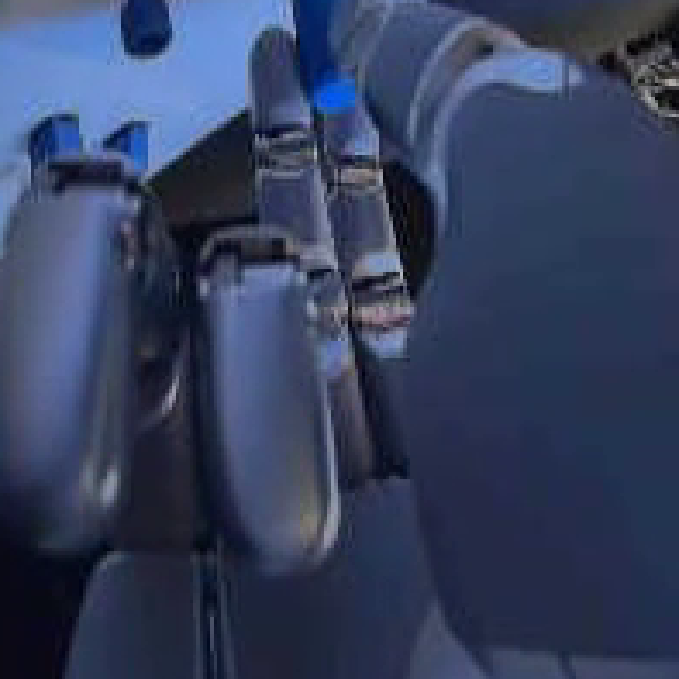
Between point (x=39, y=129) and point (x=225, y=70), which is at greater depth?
Point (x=225, y=70)
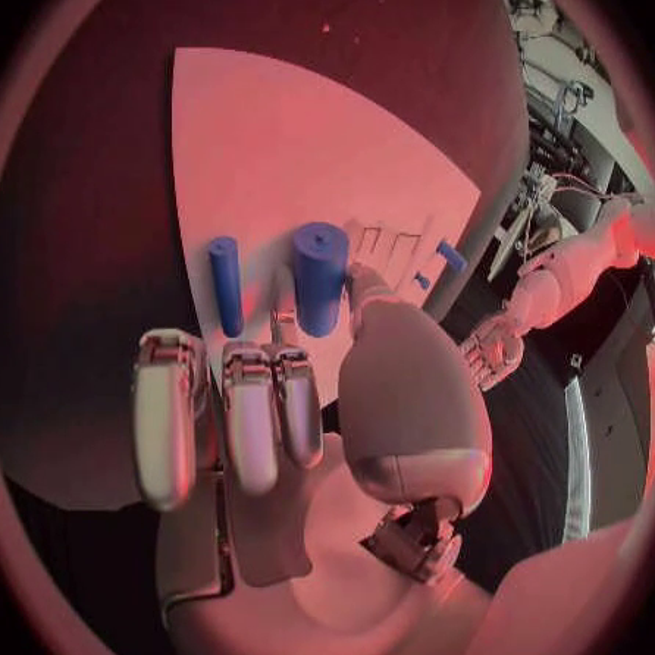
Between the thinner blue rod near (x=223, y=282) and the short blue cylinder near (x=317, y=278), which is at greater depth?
The short blue cylinder
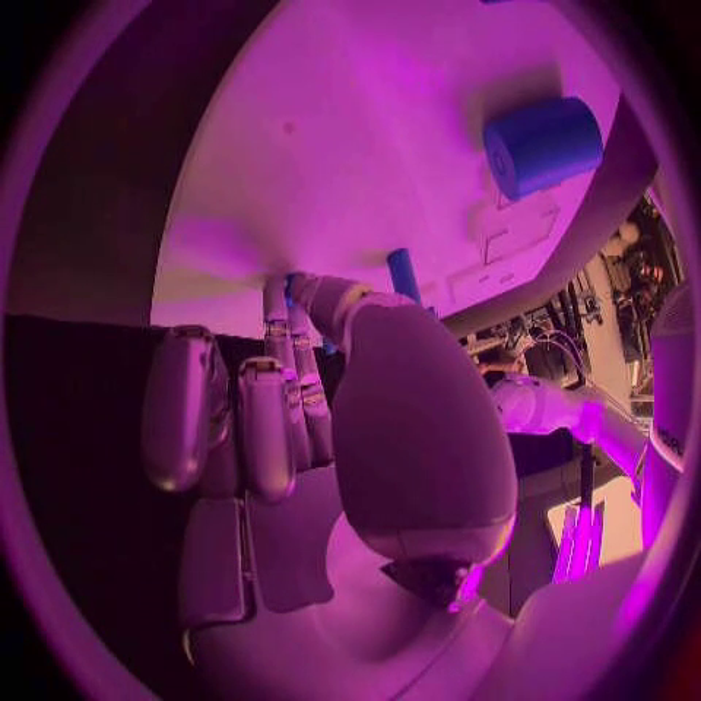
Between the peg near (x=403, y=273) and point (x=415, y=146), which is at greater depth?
The peg near (x=403, y=273)
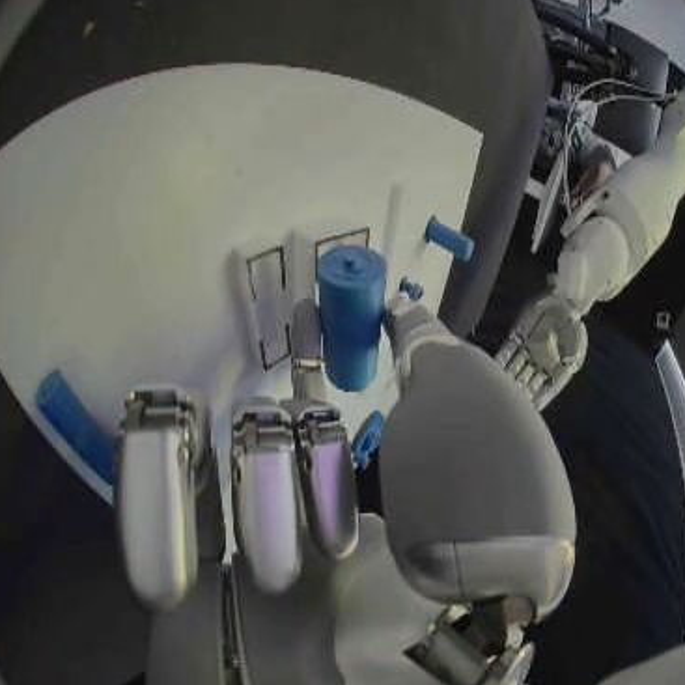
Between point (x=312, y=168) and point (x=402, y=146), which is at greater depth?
Point (x=402, y=146)
